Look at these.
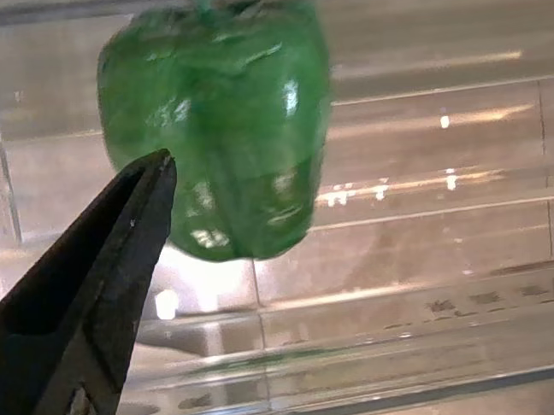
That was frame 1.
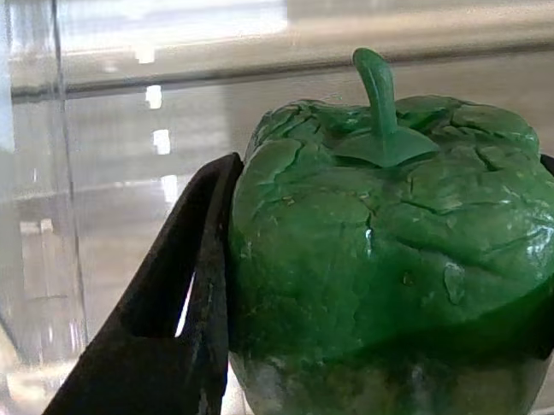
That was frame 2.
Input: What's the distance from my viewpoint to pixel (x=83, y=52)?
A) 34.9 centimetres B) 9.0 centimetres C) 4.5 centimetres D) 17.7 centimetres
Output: A
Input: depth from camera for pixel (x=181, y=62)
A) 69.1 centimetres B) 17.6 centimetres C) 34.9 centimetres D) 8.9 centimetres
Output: C
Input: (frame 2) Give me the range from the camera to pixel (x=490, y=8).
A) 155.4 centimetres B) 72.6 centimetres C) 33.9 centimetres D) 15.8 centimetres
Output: C
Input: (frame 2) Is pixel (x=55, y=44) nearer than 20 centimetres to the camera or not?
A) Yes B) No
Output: B
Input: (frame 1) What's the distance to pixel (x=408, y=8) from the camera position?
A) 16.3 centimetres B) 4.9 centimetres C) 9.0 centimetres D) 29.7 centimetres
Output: D
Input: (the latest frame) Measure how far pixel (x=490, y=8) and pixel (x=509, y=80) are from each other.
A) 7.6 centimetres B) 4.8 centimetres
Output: B
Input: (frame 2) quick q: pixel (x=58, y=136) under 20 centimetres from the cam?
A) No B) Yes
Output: A
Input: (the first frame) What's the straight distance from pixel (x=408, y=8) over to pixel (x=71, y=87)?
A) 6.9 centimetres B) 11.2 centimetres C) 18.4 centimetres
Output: C
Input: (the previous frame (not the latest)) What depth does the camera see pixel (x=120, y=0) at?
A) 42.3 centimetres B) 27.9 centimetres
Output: B
